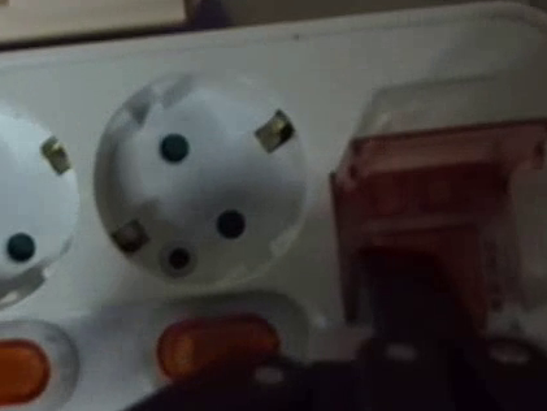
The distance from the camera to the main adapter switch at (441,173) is 17.5 centimeters.
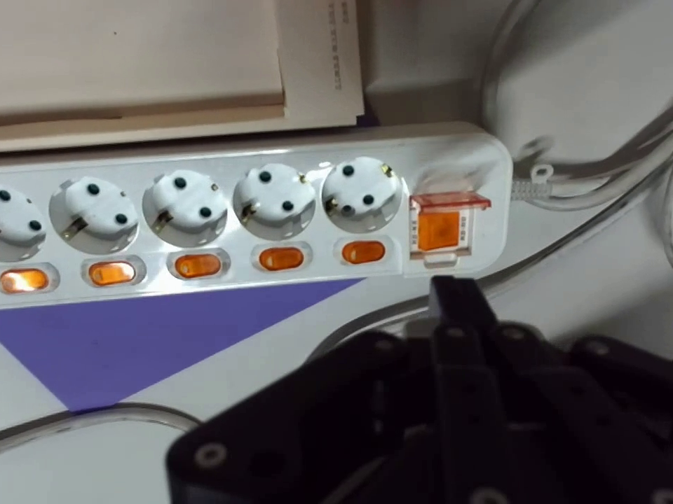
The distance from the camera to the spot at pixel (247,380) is 34.3 centimeters.
